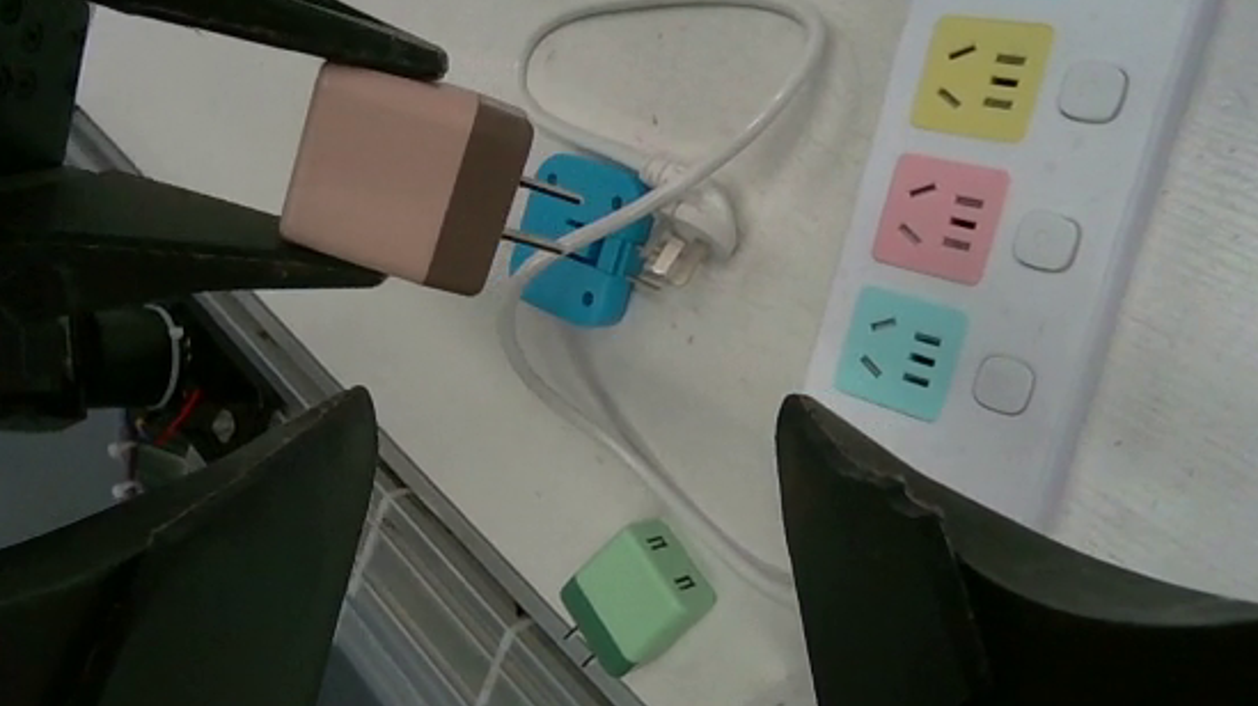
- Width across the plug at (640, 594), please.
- About 0.051 m across.
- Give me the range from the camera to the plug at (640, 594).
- Depth: 0.329 m.
